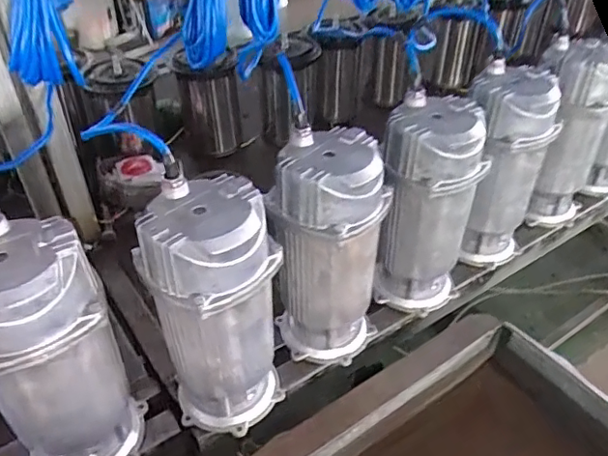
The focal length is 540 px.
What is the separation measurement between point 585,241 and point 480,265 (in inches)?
60.22

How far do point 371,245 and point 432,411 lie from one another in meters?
0.342

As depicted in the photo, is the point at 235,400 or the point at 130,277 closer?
the point at 235,400

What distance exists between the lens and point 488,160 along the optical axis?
704mm

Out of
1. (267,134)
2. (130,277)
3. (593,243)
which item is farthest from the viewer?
(593,243)

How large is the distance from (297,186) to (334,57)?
0.694 m

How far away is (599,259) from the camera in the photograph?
2212 millimetres

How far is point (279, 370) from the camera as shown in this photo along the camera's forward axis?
0.742m

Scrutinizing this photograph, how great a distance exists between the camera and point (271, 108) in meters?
1.213

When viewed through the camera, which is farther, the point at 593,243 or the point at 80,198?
the point at 593,243

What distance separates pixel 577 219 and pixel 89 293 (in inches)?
35.34

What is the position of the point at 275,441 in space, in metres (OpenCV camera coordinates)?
(-0.035, 0.266, 0.676)

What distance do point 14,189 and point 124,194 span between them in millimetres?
195

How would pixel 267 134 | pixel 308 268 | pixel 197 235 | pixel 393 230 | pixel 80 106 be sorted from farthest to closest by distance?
pixel 267 134
pixel 80 106
pixel 393 230
pixel 308 268
pixel 197 235

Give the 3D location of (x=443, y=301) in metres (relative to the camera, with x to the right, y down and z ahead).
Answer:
(0.213, 0.113, 0.835)

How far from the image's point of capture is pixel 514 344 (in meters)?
0.803

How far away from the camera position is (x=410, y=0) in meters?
1.017

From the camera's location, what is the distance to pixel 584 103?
2.723 feet

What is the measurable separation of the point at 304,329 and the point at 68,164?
1.581 ft

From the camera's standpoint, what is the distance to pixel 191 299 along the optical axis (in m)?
0.509

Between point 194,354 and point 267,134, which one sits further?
point 267,134

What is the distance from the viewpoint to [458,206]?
70.8 centimetres

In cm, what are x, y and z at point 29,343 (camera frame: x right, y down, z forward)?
(-23.4, 9.9, 46.4)
